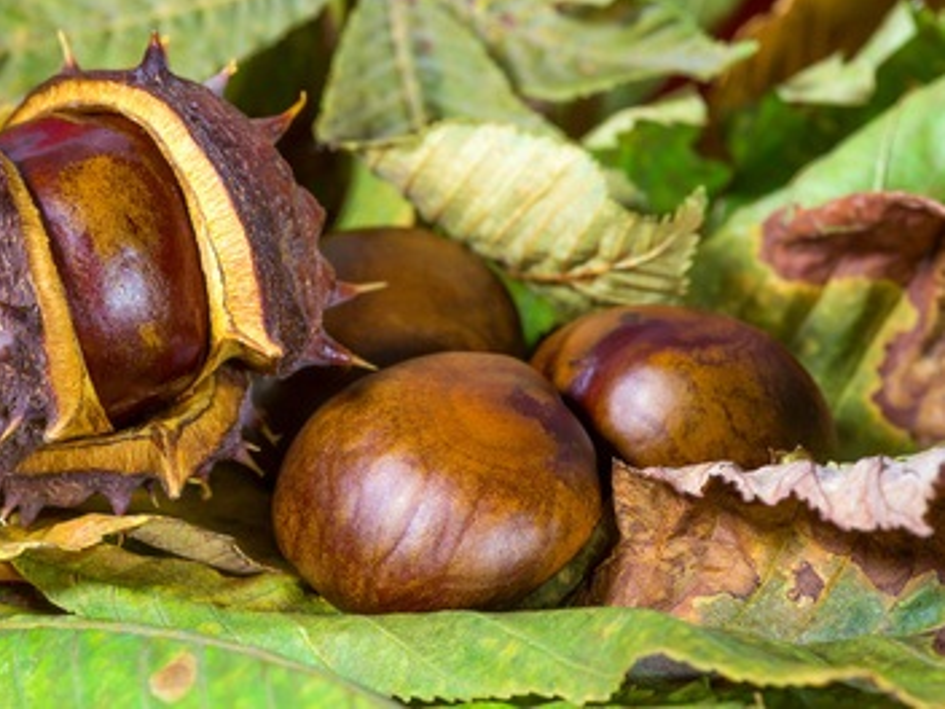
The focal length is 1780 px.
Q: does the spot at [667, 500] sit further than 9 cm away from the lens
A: Yes
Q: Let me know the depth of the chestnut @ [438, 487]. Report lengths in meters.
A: Around 0.176 m
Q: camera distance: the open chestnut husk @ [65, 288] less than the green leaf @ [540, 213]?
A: Yes
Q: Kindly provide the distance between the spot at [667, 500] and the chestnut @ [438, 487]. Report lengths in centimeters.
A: Around 2.4 cm
